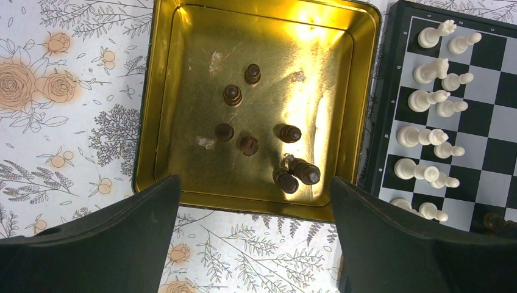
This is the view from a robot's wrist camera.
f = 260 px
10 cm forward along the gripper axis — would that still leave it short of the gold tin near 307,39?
Yes
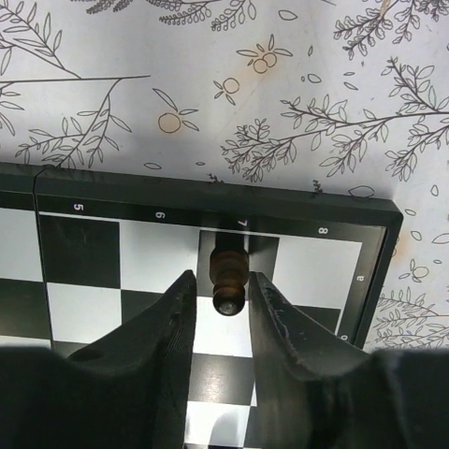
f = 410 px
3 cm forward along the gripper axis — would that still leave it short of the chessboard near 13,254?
No
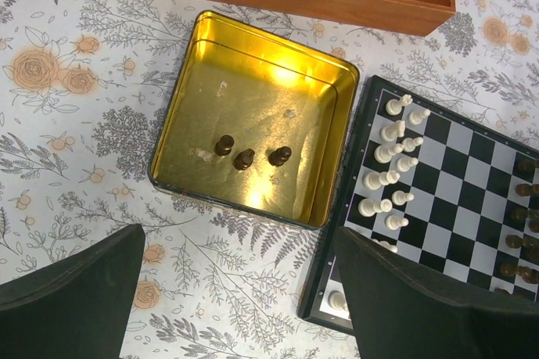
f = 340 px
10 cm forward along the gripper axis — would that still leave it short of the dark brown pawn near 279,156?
Yes
